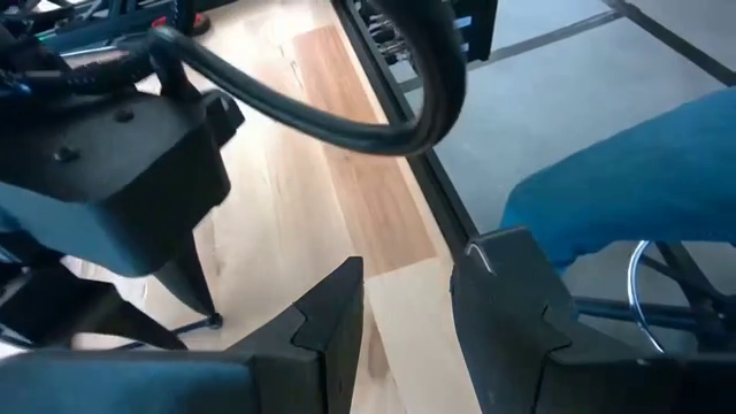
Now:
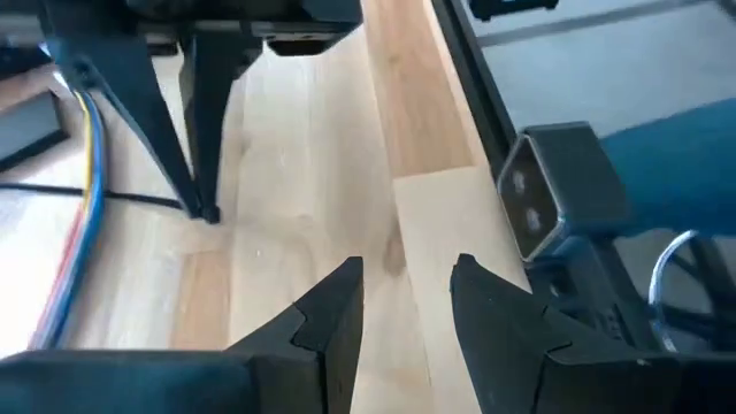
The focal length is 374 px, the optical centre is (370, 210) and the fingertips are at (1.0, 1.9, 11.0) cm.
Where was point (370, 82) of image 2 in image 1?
[329, 181]
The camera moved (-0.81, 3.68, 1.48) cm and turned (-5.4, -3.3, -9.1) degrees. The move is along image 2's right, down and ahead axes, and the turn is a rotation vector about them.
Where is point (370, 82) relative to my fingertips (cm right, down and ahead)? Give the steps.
In image 1: (329, 181)
Lens distortion: small
With the camera's turn undone = (329, 181) rotated by (5.4, 3.3, 9.1) degrees = (358, 141)
Parallax in y = 141 − 82 = 59 px
Pixels from centre = 141 − 210 = -69 px
Depth = (focal length × move down − pixels from centre × move ahead) ÷ parallax = (374 × 3.68 − (-69) × 1.48) ÷ 59 = (1376.32 − (-102.12)) ÷ 59 = 1478.44 ÷ 59 = 25.1 cm
Right of the camera = (x − centre x) × depth ÷ focal length = (370 − 370) × 25.1 ÷ 374 = 0.0 cm
Down from the camera = (y − centre y) × depth ÷ focal length = (82 − 210) × 25.1 ÷ 374 = -8.6 cm
Offset = (right, down, depth) − fingertips = (0.0, -8.6, 25.1) − (1.0, 1.9, 11.0) = (-1.0, -10.5, 14.1) cm
Is that point where the fingertips would close? no
